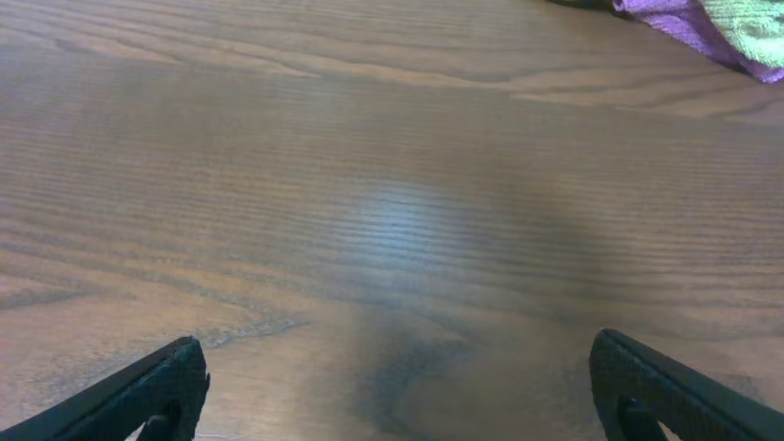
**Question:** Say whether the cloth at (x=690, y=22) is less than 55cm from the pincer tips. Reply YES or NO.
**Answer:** YES.

